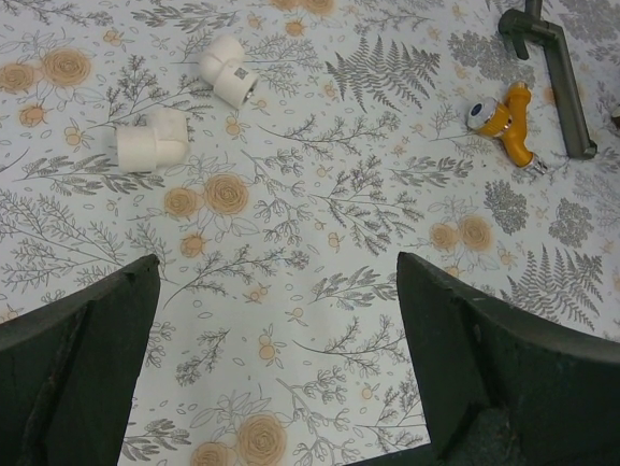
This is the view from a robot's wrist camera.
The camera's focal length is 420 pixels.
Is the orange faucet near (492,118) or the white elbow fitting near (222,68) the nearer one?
The white elbow fitting
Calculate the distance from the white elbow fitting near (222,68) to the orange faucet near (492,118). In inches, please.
11.4 inches
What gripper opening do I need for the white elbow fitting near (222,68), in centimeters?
5.6 centimeters
